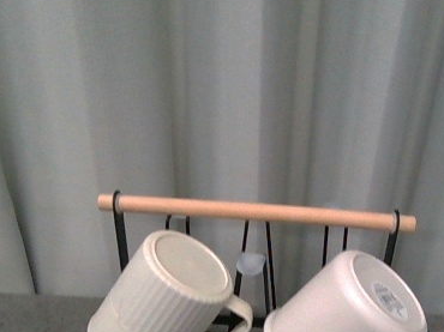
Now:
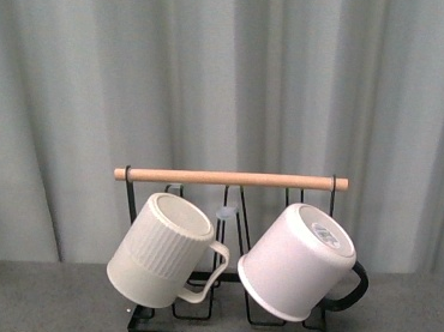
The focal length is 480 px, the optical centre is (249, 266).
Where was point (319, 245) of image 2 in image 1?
[382, 316]
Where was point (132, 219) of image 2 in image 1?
[122, 263]
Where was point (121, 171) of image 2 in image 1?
[108, 200]
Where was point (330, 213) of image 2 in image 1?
[388, 260]
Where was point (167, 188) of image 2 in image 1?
[168, 220]
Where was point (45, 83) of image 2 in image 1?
[10, 73]
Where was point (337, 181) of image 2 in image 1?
[402, 220]
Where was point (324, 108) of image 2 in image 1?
[374, 113]
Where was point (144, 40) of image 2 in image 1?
[140, 18]
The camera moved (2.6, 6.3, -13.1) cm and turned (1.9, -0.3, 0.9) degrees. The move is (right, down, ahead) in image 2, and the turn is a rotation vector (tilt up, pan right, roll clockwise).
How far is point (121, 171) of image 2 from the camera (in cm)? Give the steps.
In image 1: (108, 200)
Lens distortion: small
Corrected for the turn = (108, 200) rotated by (-1.9, 0.3, -0.9) degrees = (110, 218)
Shift in y = 218 − 171 = 47 px
Pixels from centre = 218 − 266 = -48 px
Depth = (focal length × move down − pixels from centre × move ahead) ÷ shift = (480 × 6.3 − (-48) × (-13.1)) ÷ 47 = (3024 − 628.8) ÷ 47 = 2395.2 ÷ 47 = 51.0 cm
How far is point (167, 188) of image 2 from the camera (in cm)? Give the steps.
In image 1: (168, 220)
Lens distortion: small
Corrected for the turn = (168, 220) rotated by (-1.9, 0.3, -0.9) degrees = (170, 237)
Shift in y = 237 − 188 = 49 px
Pixels from centre = 237 − 266 = -29 px
Depth = (focal length × move down − pixels from centre × move ahead) ÷ shift = (480 × 6.3 − (-29) × (-13.1)) ÷ 49 = (3024 − 379.9) ÷ 49 = 2644.1 ÷ 49 = 54.0 cm
